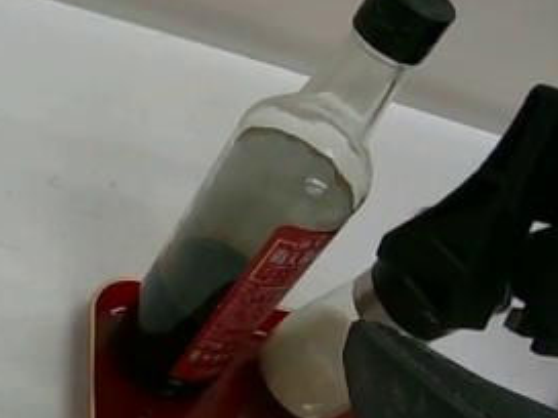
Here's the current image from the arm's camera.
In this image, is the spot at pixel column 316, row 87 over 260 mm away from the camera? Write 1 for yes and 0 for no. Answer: 1
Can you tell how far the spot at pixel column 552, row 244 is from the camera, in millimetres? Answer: 329
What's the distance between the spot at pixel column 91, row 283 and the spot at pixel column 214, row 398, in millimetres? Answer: 99
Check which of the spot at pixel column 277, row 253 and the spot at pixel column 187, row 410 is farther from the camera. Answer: spot at pixel column 187, row 410
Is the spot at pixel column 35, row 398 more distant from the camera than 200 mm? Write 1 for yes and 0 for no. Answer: 1
